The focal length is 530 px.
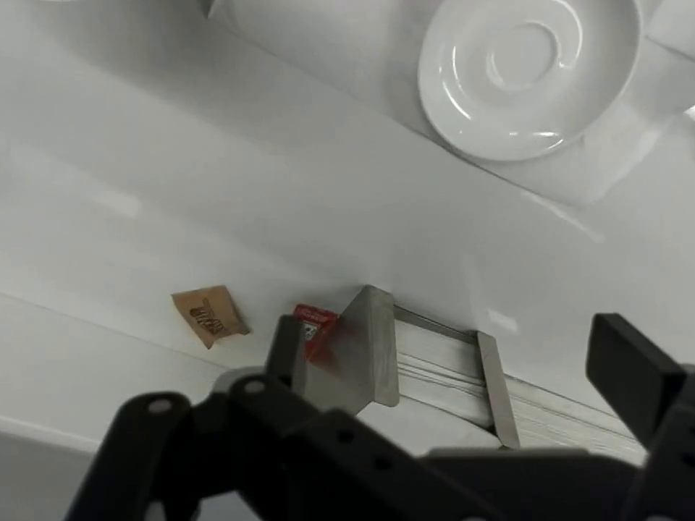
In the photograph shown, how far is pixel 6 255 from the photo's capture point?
421 mm

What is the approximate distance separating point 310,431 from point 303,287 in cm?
35.0

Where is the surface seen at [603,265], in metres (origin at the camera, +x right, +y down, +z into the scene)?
(0.203, 0.004, 0.420)

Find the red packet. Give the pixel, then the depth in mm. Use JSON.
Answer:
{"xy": [318, 315], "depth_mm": 456}

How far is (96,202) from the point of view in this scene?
383 millimetres

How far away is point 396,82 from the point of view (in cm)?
31.7

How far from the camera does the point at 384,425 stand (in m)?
0.394

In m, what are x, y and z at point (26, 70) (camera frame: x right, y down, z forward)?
(-0.190, -0.113, 0.316)

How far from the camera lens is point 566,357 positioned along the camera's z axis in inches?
19.87

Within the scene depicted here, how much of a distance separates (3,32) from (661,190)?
1.396ft

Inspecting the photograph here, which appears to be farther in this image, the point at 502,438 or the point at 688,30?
the point at 502,438

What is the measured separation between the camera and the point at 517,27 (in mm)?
292

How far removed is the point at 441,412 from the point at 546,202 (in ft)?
0.570

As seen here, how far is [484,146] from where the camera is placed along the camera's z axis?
13.12 inches

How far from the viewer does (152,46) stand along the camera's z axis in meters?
0.305

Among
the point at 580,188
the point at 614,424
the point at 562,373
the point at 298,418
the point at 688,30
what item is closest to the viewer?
the point at 298,418

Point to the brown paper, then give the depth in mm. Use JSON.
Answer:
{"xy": [211, 315], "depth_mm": 456}

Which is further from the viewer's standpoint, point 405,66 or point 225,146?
point 225,146

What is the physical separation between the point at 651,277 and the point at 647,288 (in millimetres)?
13

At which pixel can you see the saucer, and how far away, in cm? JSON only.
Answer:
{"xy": [520, 80], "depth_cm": 31.2}
